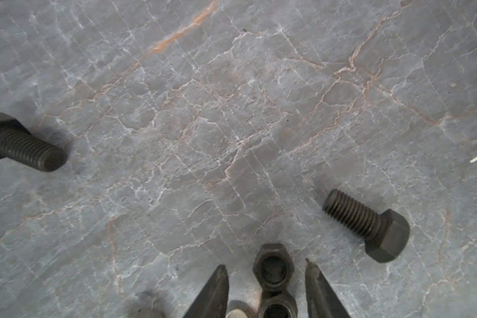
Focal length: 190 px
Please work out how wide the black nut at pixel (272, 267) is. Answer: Around 2.1 centimetres
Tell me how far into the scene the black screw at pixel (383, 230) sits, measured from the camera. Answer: Around 9.8 centimetres
